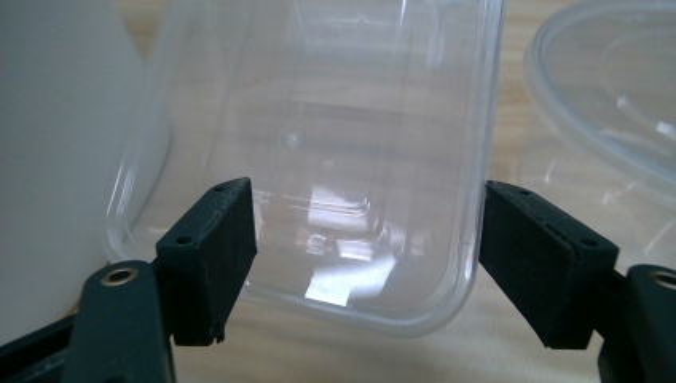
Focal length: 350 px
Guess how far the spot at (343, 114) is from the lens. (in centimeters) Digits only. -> 21.7
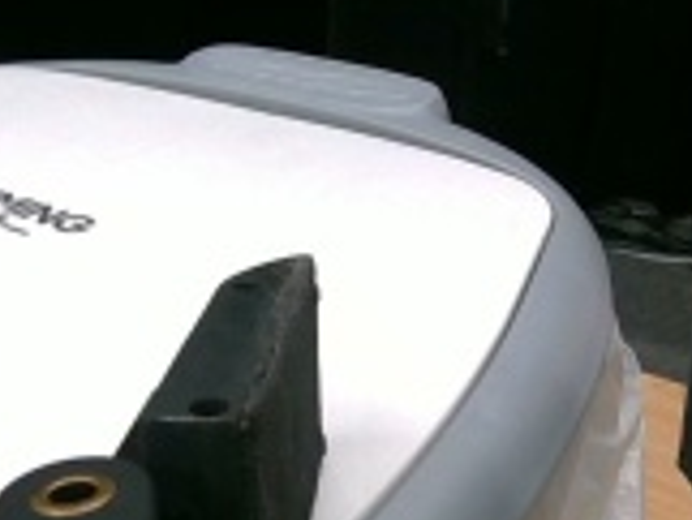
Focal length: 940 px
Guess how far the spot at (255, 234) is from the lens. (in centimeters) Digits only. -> 17.1
